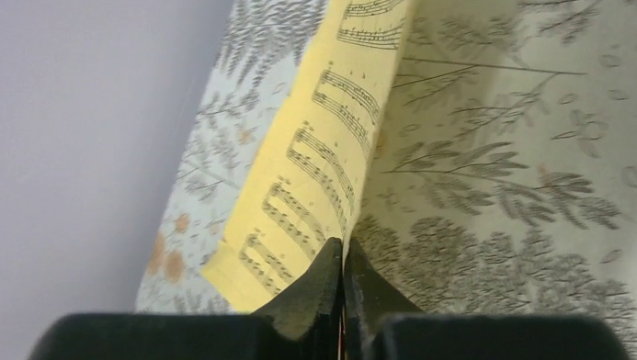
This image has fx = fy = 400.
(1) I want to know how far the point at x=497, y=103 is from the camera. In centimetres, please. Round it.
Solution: 18 centimetres
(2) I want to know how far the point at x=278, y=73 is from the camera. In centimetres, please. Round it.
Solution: 30 centimetres
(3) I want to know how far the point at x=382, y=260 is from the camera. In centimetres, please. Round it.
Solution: 21 centimetres
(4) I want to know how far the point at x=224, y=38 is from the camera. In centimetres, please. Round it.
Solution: 35 centimetres
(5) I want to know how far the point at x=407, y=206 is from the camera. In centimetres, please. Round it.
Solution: 21 centimetres
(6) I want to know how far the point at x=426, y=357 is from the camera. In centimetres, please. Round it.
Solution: 3 centimetres
